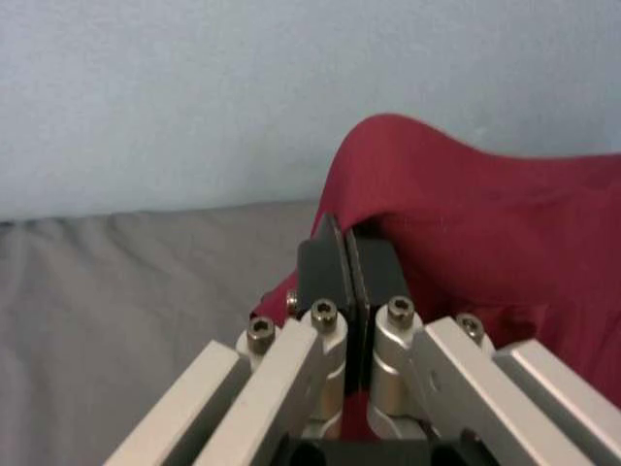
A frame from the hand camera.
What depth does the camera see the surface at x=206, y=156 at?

39.4 centimetres

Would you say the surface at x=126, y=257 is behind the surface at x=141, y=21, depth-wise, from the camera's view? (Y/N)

Y

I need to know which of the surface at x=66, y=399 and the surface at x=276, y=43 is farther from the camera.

the surface at x=276, y=43

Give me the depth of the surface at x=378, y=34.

33.8 centimetres

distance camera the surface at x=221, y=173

41.1 centimetres

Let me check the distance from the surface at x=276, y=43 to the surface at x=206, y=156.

13.8 centimetres

